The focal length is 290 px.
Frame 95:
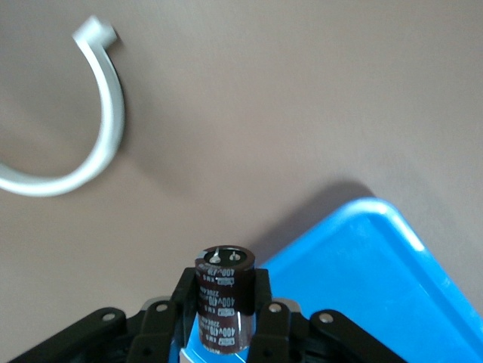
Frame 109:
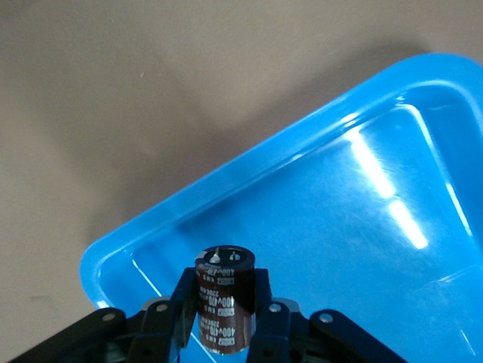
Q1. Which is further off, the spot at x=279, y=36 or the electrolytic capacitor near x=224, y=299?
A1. The spot at x=279, y=36

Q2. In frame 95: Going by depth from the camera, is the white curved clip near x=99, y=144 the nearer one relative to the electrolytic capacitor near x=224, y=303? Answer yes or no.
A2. No

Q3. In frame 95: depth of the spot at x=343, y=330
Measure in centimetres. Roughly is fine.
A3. 10 centimeters

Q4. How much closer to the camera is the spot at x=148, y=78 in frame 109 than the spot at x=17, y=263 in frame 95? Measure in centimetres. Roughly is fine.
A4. 14 centimeters

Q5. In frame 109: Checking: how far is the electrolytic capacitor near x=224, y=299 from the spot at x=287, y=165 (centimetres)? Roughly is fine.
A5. 9 centimeters

